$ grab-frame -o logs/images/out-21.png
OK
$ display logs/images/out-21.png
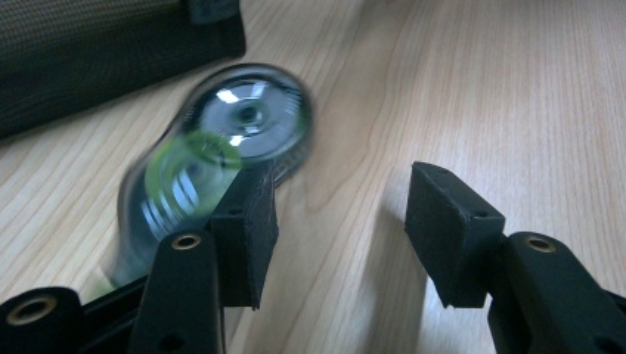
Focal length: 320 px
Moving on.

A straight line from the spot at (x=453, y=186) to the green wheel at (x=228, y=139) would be 0.066 m long.
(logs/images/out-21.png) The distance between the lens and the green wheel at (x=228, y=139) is 0.099 m.
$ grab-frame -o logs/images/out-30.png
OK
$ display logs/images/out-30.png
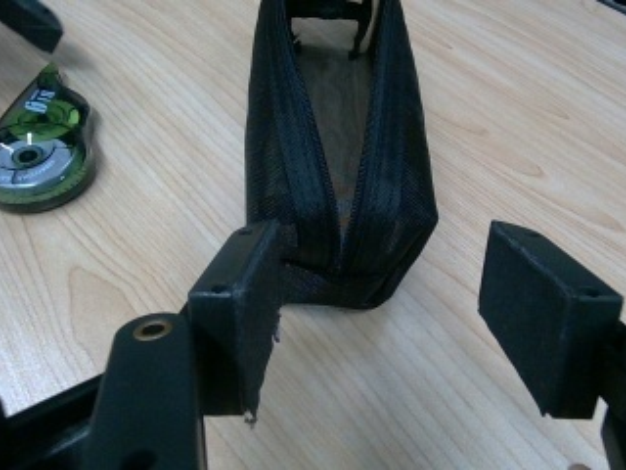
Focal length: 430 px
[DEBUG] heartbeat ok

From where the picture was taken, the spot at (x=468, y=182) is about 0.228 m away.
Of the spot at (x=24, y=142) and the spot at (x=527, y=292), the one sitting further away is the spot at (x=24, y=142).
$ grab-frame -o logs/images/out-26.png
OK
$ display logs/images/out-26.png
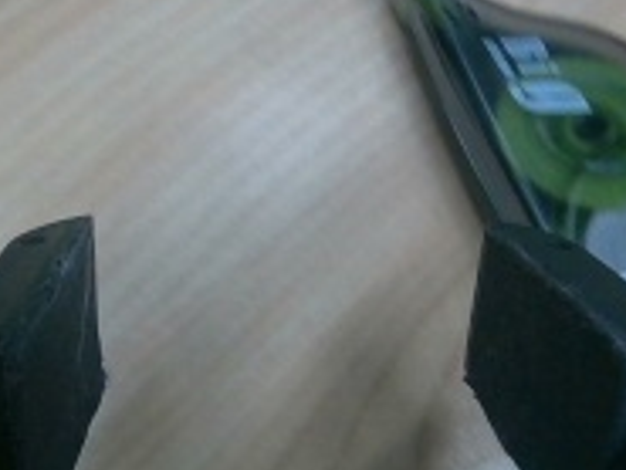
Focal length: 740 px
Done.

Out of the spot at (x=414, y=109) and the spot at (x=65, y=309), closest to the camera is the spot at (x=65, y=309).
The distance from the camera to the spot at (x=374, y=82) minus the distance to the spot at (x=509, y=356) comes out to 0.056 m.
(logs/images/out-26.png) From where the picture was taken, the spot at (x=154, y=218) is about 0.128 m away.
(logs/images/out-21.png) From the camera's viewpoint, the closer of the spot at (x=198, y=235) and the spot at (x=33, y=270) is the spot at (x=198, y=235).
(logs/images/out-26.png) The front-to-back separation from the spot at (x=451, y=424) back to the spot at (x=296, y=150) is 0.021 m.
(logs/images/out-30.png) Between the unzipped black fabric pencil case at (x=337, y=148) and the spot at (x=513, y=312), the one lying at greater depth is the unzipped black fabric pencil case at (x=337, y=148).
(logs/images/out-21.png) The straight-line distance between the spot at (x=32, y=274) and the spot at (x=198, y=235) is 0.072 m.
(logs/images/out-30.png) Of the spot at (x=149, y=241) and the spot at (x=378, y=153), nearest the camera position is the spot at (x=378, y=153).
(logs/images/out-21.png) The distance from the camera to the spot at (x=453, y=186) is 0.075 m.
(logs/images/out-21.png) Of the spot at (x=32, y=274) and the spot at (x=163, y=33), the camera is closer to the spot at (x=32, y=274).
